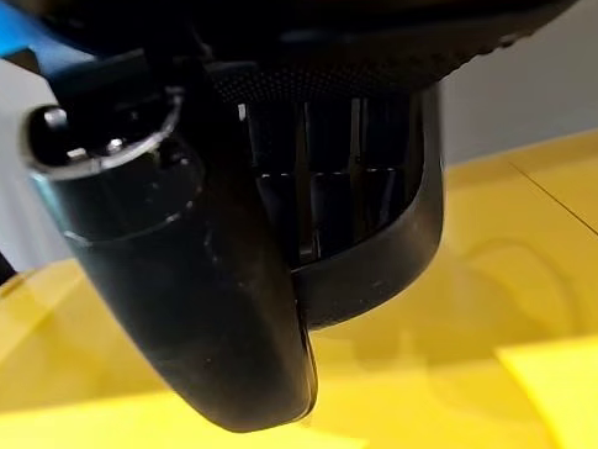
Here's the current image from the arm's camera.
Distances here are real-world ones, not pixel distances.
The Euclidean distance from the point at <8, 297> to the point at <358, 270> measures 85.8 centimeters.
Measured from the camera, the farther of the point at <5, 291> and the point at <259, 412> is the point at <5, 291>.
Between the point at <358, 270> and the point at <120, 288>, the one more in the foreground is the point at <120, 288>.
